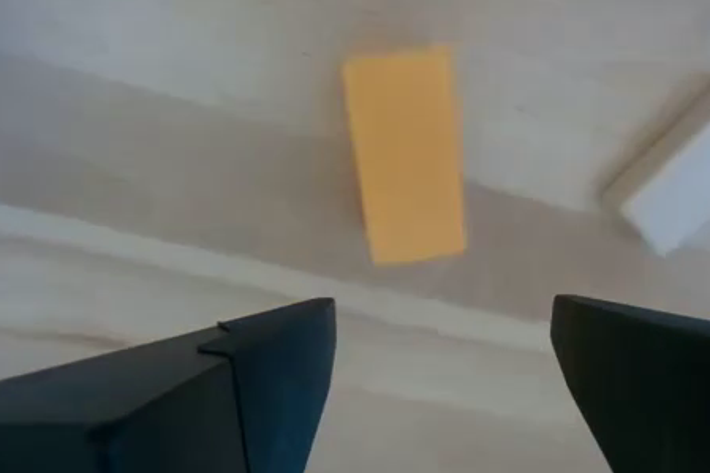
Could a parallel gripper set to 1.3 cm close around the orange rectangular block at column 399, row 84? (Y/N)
N
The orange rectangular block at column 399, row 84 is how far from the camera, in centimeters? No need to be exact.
about 14 cm
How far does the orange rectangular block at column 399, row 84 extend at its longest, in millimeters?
about 60 mm
